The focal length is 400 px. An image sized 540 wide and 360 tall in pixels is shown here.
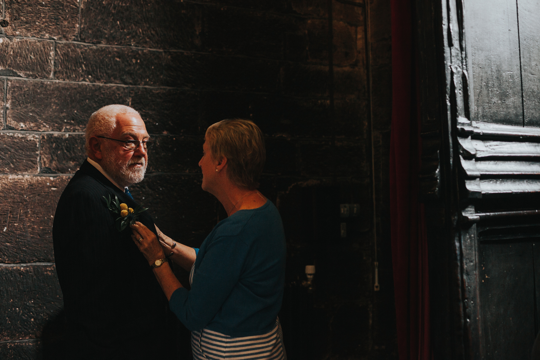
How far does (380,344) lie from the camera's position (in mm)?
2789

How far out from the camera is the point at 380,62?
2832 mm

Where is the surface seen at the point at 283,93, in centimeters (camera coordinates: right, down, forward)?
(9, -60, 278)

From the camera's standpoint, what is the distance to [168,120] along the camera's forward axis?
8.41ft

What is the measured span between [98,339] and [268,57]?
6.65ft

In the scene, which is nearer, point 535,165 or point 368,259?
point 535,165

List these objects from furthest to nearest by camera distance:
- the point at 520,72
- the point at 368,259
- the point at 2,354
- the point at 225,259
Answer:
the point at 368,259 → the point at 2,354 → the point at 520,72 → the point at 225,259

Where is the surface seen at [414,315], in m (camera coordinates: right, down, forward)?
(0.72, 0.67, 1.97)

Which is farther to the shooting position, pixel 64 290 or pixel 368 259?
pixel 368 259

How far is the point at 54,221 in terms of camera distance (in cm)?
160

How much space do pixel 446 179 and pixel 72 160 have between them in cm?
206

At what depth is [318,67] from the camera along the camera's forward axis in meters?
2.86

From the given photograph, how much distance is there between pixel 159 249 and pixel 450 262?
1.14m

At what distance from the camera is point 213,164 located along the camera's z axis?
164cm

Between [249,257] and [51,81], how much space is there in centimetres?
176

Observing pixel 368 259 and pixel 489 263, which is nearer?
pixel 489 263

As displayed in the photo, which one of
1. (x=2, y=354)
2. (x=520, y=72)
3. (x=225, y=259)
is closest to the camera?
(x=225, y=259)

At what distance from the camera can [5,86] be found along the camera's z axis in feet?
7.56

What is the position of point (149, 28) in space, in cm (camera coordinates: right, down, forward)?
(-78, -98, 255)

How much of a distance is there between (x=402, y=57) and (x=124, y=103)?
5.43 ft

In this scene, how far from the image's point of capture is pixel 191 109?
8.55ft

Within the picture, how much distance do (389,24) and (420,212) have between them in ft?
5.07

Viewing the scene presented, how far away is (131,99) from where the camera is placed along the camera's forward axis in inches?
98.5
